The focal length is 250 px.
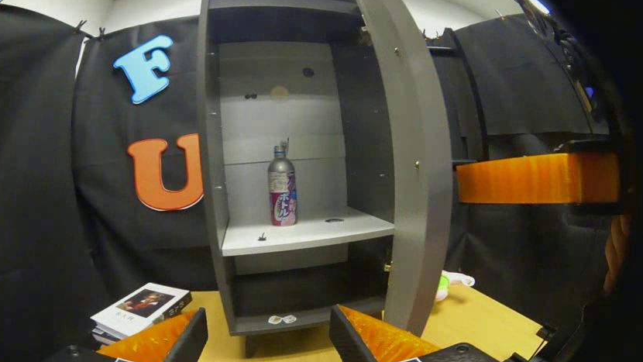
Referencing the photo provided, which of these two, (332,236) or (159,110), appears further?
(159,110)

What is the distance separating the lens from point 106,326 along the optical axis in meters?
0.299

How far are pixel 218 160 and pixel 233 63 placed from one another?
0.385m

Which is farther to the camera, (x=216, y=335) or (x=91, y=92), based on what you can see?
(x=91, y=92)

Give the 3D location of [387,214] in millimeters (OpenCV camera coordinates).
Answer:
(146, 78, 522)

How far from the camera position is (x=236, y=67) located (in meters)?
0.625

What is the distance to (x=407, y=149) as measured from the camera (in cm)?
40.3

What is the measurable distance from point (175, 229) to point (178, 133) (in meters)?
0.391

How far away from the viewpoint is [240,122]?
634 millimetres

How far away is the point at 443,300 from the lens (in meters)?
0.614

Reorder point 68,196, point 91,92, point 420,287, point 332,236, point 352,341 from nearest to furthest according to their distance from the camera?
point 352,341 → point 420,287 → point 332,236 → point 68,196 → point 91,92

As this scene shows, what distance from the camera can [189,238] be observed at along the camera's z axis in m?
0.753

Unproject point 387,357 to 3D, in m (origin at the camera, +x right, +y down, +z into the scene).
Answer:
(0.034, 0.085, 0.080)

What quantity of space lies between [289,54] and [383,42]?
1.213ft

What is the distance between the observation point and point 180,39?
2.393 ft

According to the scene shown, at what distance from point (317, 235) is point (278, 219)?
0.382 feet

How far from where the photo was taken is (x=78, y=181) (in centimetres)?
58.7
